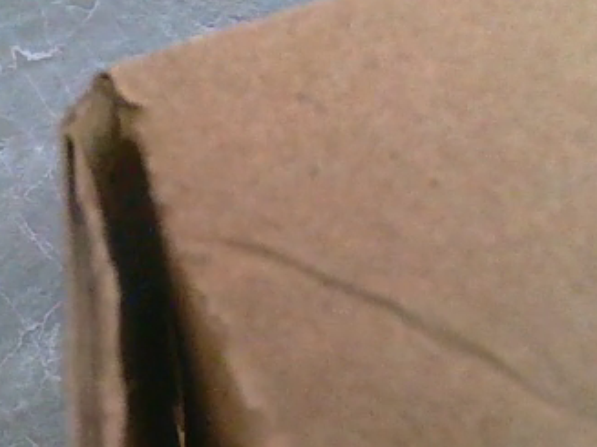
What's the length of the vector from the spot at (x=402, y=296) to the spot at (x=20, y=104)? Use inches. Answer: approx. 7.1 inches
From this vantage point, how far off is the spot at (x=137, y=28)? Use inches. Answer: approx. 9.7 inches
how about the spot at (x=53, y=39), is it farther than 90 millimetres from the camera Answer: yes
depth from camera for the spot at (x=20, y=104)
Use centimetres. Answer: approx. 20.7 centimetres
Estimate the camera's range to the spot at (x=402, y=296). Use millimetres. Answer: approx. 56 millimetres
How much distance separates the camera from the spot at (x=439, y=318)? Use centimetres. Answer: approx. 5.5 centimetres
